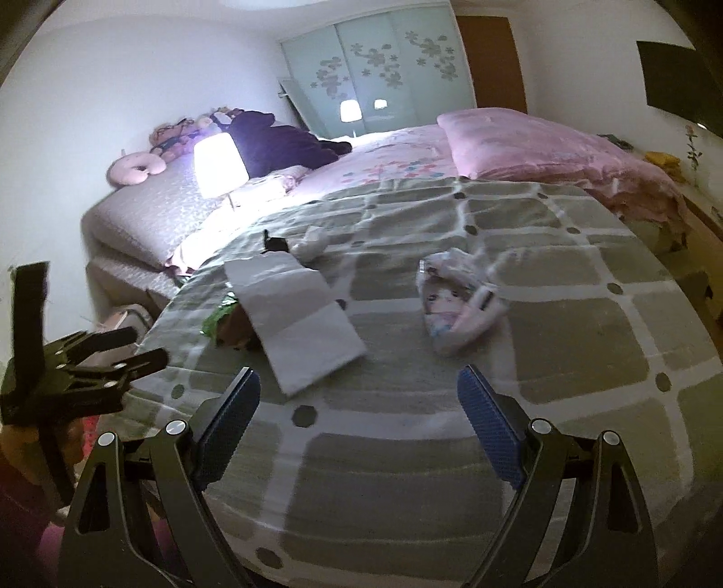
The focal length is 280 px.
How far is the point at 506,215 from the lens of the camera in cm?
28.4

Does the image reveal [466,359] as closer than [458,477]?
No

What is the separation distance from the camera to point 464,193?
1.138 ft

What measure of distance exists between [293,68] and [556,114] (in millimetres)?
3350

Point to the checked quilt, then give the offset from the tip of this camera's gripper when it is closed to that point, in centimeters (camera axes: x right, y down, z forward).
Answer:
[565,326], offset (14.5, -1.6, 2.8)

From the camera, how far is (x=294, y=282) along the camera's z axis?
19.2 centimetres

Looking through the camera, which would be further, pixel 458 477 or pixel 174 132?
pixel 174 132

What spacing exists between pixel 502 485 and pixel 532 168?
68.2 centimetres

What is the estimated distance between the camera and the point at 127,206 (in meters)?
0.833

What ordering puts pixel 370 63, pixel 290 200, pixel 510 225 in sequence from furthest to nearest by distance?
1. pixel 370 63
2. pixel 290 200
3. pixel 510 225

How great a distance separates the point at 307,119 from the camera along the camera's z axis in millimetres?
2924

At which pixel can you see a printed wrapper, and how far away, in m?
[452, 312], 0.165 m

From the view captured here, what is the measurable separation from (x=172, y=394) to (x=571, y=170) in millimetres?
864

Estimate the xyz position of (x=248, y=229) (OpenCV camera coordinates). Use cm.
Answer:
(-18.2, -11.2, 42.7)

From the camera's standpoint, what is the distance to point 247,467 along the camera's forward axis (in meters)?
0.138

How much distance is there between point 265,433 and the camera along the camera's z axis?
0.156 metres

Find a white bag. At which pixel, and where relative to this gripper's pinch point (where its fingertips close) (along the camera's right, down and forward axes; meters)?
(298, 317), offset (-0.042, -0.023, 0.059)

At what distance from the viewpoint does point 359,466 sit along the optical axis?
5.09 inches

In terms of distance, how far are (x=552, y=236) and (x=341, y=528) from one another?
306 mm

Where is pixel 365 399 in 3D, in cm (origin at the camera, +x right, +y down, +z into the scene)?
(0.4, 6.1, 16.1)
